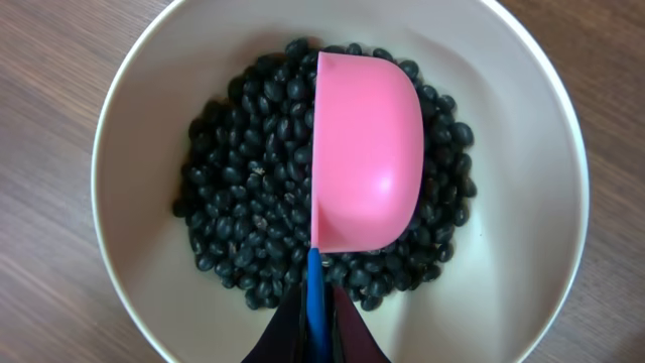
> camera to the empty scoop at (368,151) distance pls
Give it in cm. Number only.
10.6
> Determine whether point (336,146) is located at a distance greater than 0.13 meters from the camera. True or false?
False.
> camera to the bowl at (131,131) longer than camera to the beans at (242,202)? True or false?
False.
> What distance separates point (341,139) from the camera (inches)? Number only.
4.1
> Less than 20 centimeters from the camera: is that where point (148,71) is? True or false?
True.
